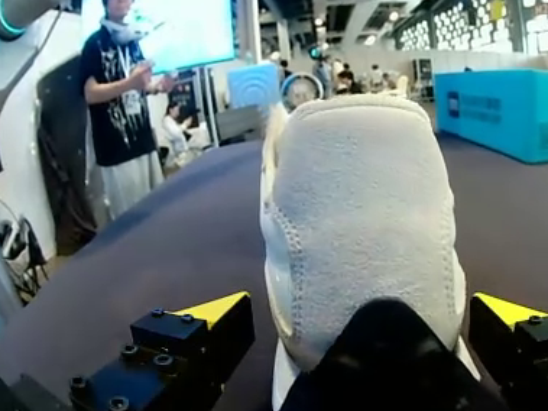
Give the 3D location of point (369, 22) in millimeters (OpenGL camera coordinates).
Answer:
(2165, 4693, -6486)

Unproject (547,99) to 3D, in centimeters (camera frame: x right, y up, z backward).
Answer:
(36.7, 14.9, -27.4)

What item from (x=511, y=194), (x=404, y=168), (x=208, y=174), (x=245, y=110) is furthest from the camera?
(x=245, y=110)

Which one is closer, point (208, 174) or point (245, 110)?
point (208, 174)

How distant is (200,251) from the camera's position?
293 mm

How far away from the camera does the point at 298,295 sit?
0.245 ft

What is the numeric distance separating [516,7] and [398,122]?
6939mm

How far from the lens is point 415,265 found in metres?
0.064

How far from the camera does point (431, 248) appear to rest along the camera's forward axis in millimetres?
65

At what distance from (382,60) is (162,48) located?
6.071 m

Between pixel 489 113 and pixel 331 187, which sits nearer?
pixel 331 187

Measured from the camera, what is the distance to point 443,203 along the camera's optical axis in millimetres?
69

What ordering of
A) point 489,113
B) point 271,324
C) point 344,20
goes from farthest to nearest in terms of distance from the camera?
1. point 344,20
2. point 489,113
3. point 271,324

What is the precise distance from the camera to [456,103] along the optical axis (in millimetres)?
514

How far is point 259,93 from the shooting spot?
10.102 feet

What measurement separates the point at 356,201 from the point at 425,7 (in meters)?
8.494

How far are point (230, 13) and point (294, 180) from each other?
6.538 ft

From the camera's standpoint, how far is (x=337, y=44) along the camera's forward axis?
22.432 feet

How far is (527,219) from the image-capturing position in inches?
7.92

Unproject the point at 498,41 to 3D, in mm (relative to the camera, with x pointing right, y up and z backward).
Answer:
(4390, 3468, -4324)

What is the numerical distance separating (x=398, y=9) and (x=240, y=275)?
8330mm
